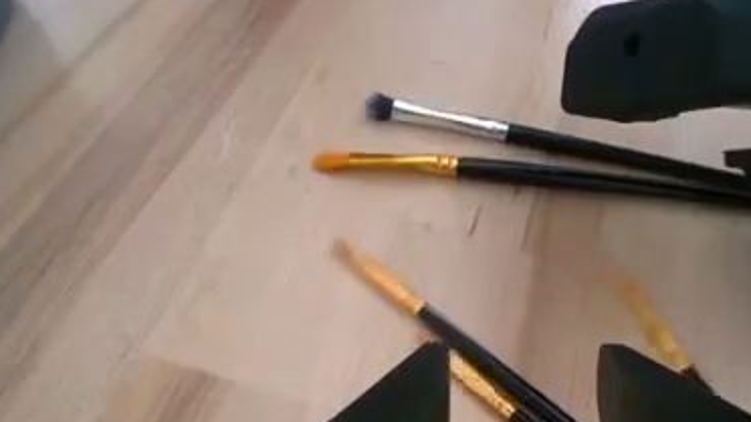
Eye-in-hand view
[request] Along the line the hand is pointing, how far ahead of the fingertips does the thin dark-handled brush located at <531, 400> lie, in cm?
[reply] 5.2 centimeters.
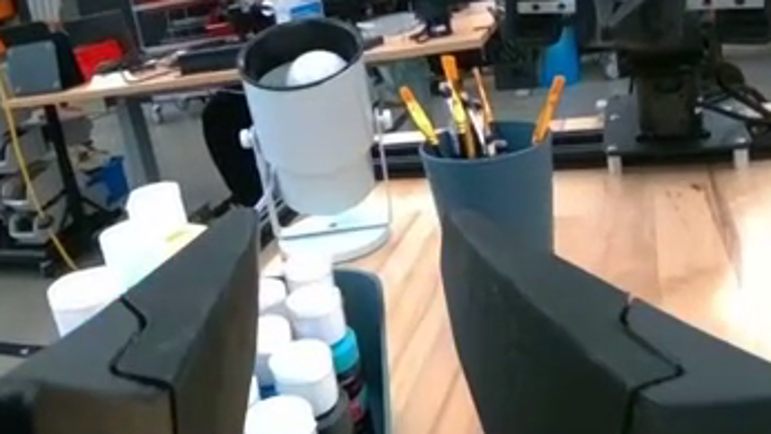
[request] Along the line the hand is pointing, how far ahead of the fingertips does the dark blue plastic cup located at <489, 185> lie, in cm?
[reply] 30.8 centimeters.
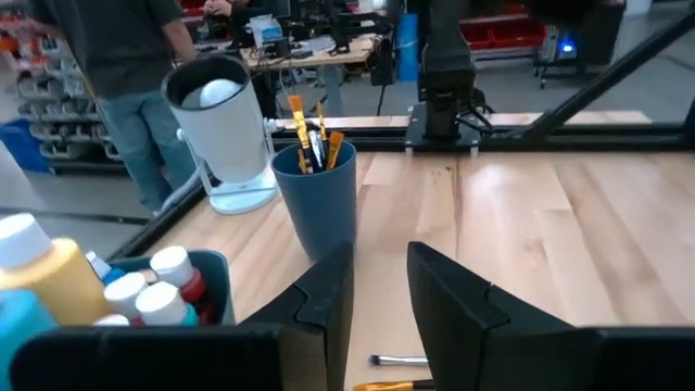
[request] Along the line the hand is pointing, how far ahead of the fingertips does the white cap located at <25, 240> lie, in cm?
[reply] 9.4 centimeters.
